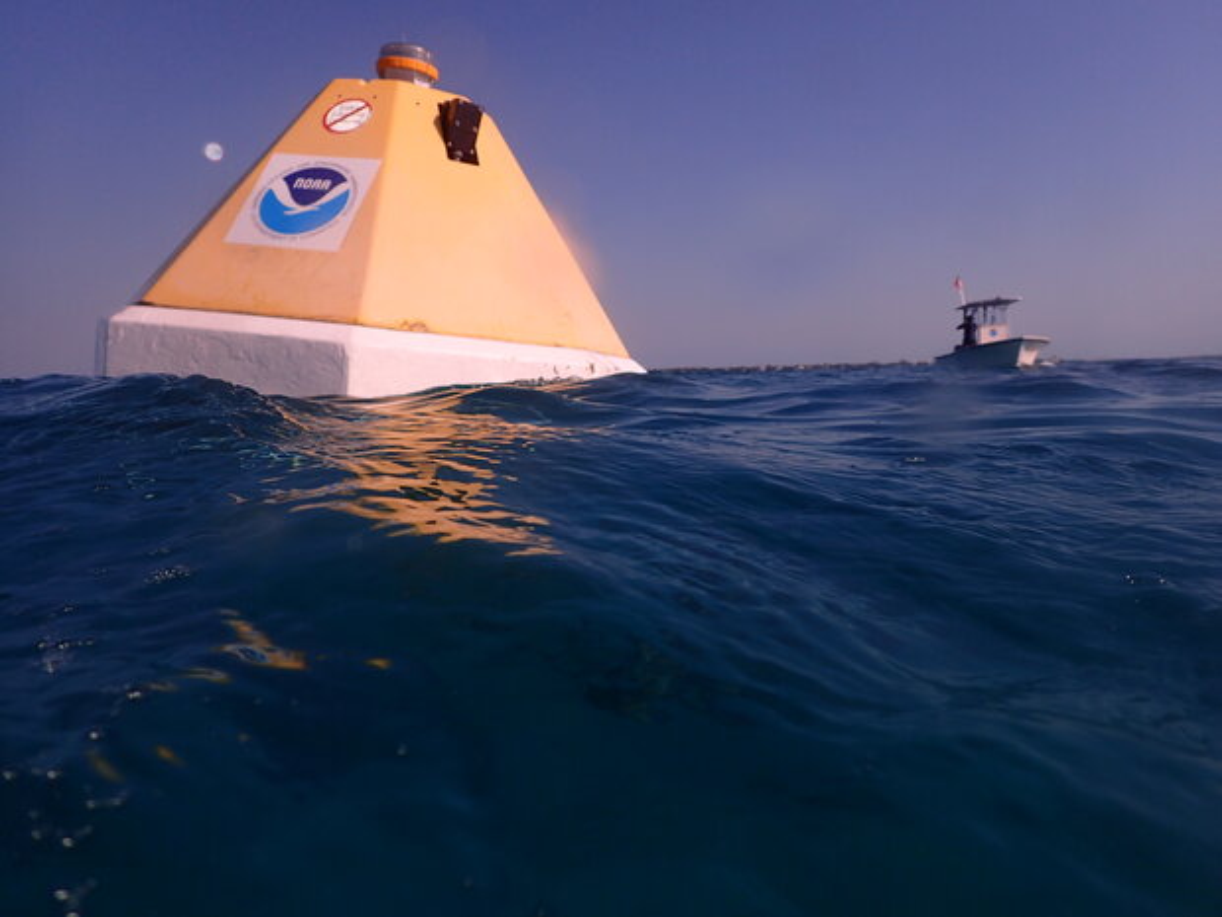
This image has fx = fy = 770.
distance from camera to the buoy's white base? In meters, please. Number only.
1.93
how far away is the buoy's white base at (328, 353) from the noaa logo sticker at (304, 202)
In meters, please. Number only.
0.59
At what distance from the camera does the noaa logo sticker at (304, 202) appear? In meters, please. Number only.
2.23
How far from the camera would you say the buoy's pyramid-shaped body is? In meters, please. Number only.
2.11
